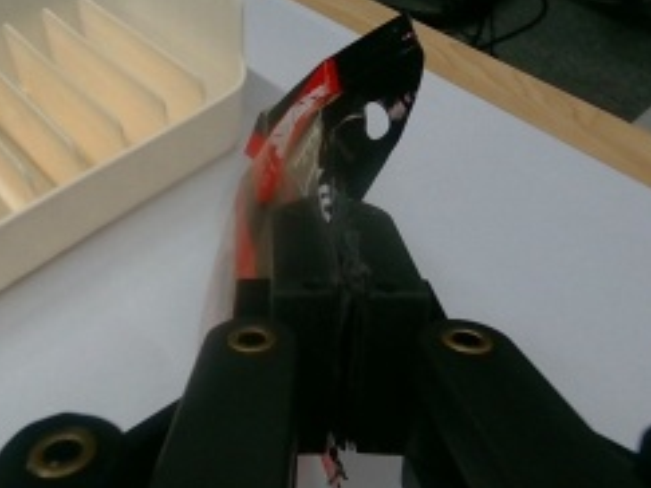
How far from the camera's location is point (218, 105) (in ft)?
1.000

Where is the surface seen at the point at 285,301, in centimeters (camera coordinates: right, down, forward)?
(-0.6, 0.8, 8.0)

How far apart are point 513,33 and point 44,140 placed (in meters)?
1.587

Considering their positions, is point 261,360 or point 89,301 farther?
point 89,301

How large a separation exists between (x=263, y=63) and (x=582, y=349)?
0.275 metres

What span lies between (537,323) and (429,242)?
0.065m

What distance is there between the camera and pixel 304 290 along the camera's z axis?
3.19 inches

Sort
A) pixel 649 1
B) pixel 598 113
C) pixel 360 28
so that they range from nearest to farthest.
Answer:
pixel 598 113 < pixel 360 28 < pixel 649 1

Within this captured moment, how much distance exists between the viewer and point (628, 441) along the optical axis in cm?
25.8

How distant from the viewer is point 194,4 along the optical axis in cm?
32.6

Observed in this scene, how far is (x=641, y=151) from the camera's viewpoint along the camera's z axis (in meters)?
0.404

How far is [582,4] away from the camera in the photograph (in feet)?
5.758

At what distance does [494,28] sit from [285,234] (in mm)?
1730

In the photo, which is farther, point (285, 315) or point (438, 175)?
point (438, 175)

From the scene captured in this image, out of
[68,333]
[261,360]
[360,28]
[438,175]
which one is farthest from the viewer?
[360,28]

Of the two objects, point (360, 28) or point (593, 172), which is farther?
point (360, 28)

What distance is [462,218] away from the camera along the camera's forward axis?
331 millimetres

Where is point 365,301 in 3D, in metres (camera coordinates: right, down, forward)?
(0.005, 0.008, 0.080)

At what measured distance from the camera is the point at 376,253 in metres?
0.091

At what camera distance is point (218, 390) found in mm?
64

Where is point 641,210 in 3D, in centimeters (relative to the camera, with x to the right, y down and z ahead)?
(17.6, -1.9, 34.4)

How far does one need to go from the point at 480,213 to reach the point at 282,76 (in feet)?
0.556

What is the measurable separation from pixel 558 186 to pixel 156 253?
0.763ft
